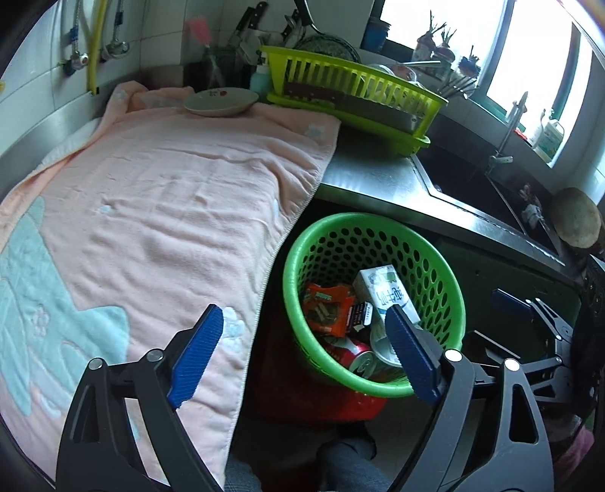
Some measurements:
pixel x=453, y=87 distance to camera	0.515 m
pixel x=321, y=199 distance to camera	0.361 m
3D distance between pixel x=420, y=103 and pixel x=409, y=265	0.347 m
